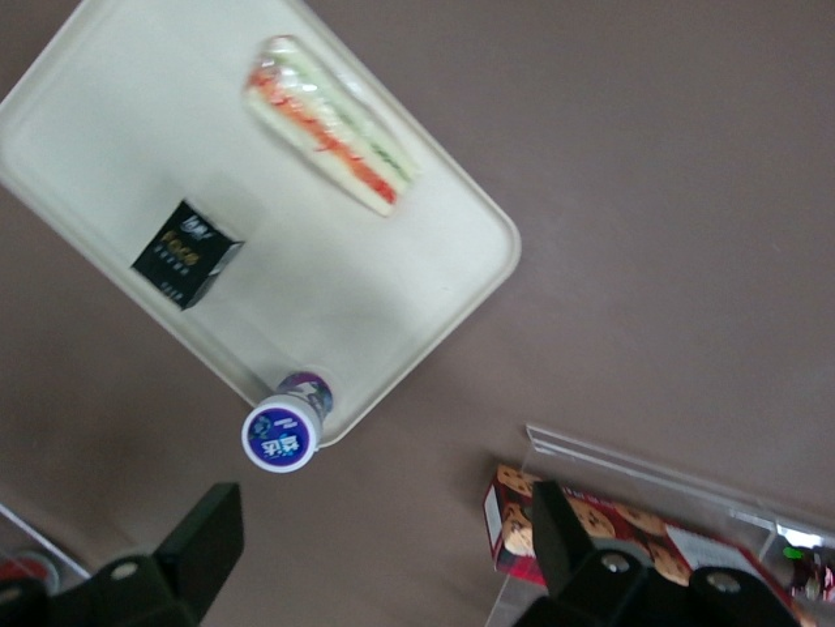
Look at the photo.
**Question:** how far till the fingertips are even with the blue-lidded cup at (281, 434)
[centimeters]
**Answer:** around 19.9 cm

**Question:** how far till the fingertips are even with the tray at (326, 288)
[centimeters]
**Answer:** around 27.9 cm

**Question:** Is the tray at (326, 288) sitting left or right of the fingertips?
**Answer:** left

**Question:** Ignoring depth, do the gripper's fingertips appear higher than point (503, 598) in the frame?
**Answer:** yes

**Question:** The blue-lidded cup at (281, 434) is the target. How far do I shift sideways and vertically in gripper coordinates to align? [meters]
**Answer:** 0.093 m to the left and 0.059 m down

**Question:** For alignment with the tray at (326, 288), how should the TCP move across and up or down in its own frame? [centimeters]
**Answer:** 7.4 cm to the left and 4.0 cm up

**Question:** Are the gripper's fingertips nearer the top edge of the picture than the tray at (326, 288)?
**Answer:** no

